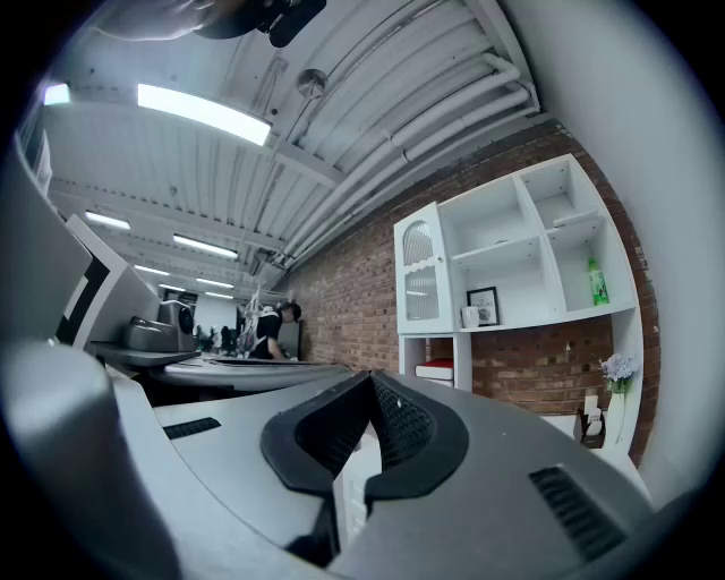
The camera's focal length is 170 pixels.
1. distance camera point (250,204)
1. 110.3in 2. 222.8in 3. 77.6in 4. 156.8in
3
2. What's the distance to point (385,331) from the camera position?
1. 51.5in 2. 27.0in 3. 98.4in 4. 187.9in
1
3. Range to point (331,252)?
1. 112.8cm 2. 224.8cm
2
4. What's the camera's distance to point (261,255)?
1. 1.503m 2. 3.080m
2
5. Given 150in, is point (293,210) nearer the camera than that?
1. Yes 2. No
1
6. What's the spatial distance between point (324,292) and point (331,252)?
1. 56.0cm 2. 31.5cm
1
